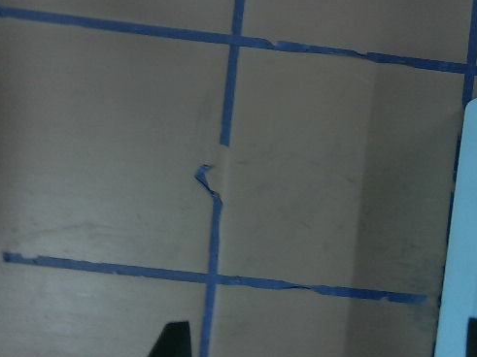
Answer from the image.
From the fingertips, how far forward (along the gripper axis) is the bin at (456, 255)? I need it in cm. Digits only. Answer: 27.0
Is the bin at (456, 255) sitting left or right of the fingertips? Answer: right
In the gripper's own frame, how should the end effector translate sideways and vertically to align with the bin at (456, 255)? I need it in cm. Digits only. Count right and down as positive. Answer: [14.5, 5.3]
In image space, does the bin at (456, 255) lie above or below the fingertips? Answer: above
